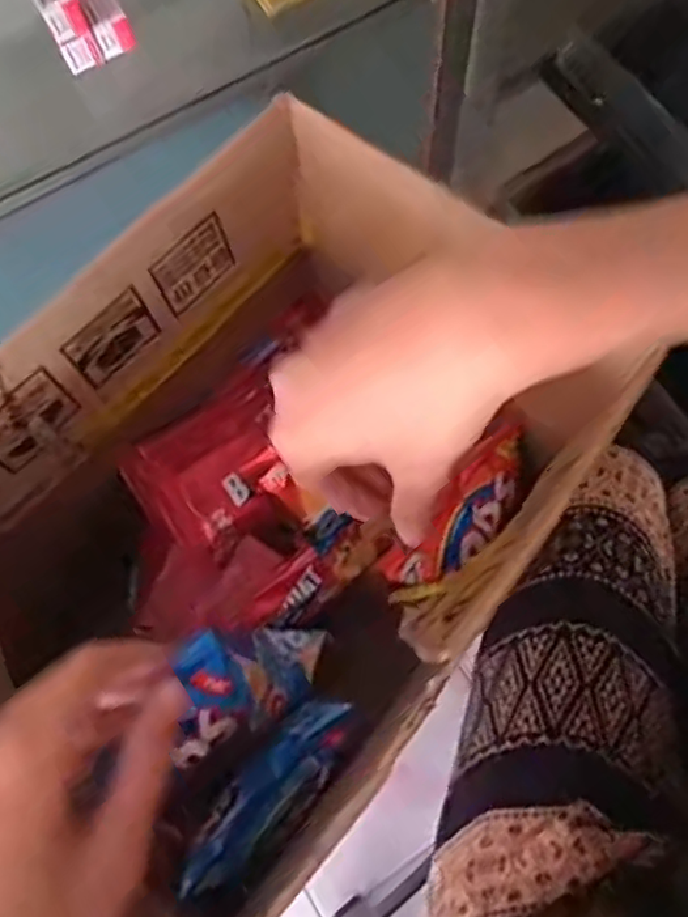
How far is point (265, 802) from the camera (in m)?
0.414
